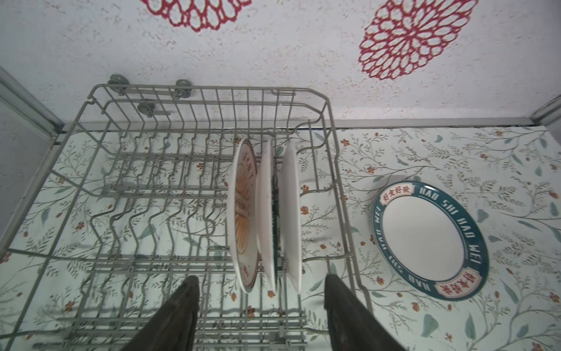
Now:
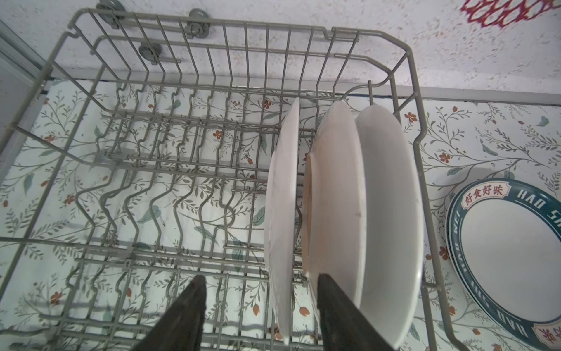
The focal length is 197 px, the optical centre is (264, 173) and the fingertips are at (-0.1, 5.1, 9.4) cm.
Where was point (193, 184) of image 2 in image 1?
[181, 205]
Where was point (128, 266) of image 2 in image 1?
[131, 272]
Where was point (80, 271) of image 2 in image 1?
[90, 282]
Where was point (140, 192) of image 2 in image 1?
[139, 215]
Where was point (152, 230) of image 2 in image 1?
[149, 243]
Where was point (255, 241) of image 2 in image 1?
[231, 244]
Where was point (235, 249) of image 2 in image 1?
[216, 251]
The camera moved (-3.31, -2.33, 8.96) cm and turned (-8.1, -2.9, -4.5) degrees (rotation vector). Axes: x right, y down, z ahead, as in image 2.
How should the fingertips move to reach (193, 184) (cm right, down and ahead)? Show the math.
Match in image 1: (181, 205)
Lens distortion: small, but non-square pixels can throw off triangulation
Depth ≈ 27.6 cm
Right of the camera ≈ -9.9 cm
Down from the camera ≈ 1.3 cm
From the fingertips = (right, down, depth) - fingertips = (-9.9, 1.3, 27.6) - (-0.1, 5.1, 9.4) = (-9.8, -3.8, 18.2) cm
Is that point where the fingertips would close? no
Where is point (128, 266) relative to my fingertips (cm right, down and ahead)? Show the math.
Match in image 1: (131, 272)
Lens distortion: small, but non-square pixels can throw off triangulation
Depth ≈ 23.0 cm
Right of the camera ≈ -15.9 cm
Down from the camera ≈ 10.2 cm
From the fingertips = (right, down, depth) - fingertips = (-15.9, 10.2, 23.0) - (-0.1, 5.1, 9.4) = (-15.8, 5.1, 13.6) cm
Is that point where the fingertips would close? no
